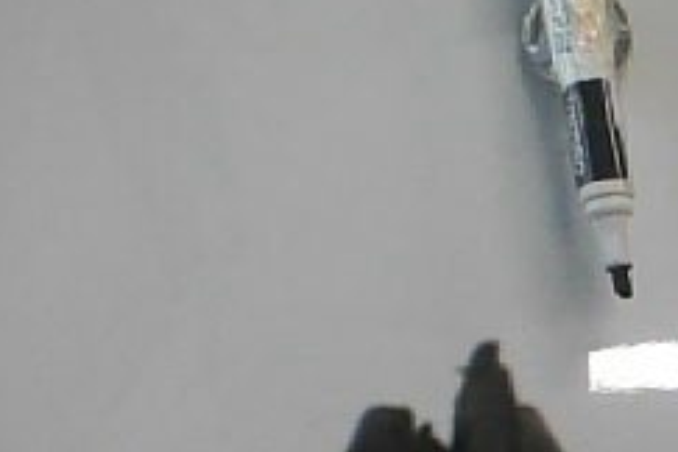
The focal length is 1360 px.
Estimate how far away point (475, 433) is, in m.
0.117
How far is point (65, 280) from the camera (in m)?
0.386
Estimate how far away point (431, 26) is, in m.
0.399
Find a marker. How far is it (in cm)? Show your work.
Pixel: (573, 46)
Edge pixels: (530, 64), (630, 51)
Apparent size = sqrt((630 - 530)^2 + (64 - 51)^2) = 101 px
Physical size: about 2.8 cm
Distance from the camera = focal length * physical size / apparent size = 1360 * 2.8 / 101 = 37.7 cm
